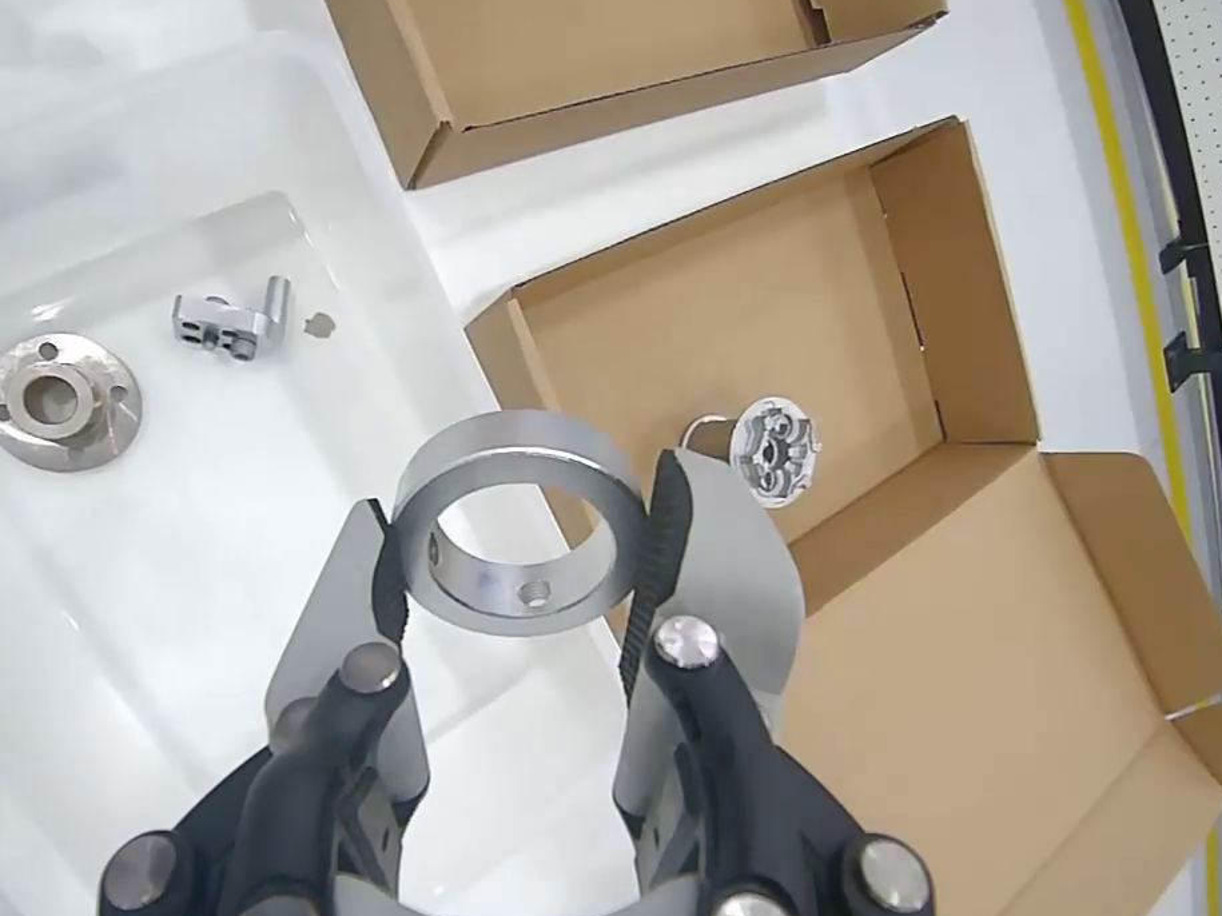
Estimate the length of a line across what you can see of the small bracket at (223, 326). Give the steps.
True size ≈ 4.5 cm
Edges: (176, 336), (285, 313)
Size in pixels = √((285 − 176)² + (336 − 313)²) = 111 px
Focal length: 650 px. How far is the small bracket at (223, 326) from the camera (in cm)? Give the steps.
Distance from the camera = focal length × true size ÷ size in pixels = 650 × 4.5 ÷ 111 = 26.4 cm
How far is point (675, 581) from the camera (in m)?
0.099
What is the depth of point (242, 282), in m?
0.281
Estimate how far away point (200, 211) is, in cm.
27.2
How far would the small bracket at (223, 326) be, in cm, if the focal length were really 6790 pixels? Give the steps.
Distance from the camera = focal length × true size ÷ size in pixels = 6790 × 4.5 ÷ 111 = 275.3 cm
